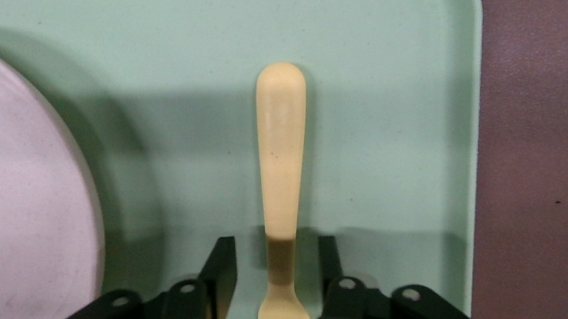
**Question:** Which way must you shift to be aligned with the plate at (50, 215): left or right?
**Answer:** left

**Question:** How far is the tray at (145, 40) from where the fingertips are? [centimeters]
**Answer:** 11.5cm

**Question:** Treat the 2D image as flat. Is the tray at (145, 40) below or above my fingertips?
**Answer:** above

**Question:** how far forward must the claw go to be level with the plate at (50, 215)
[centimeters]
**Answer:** 1.1cm

